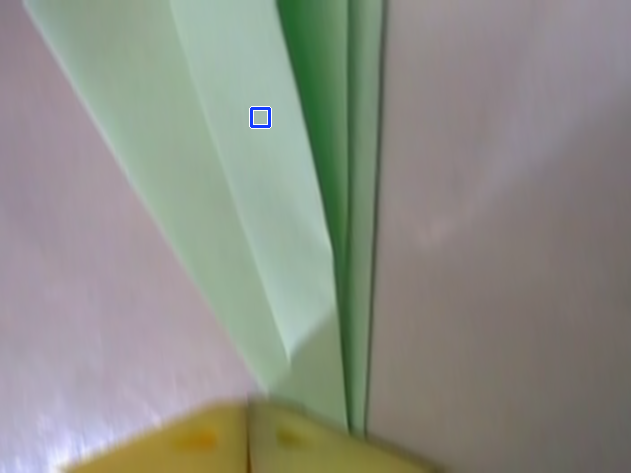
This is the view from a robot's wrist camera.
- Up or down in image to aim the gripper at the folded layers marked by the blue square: up
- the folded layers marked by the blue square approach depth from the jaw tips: 6 millimeters
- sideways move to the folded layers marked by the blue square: 1 millimeter right
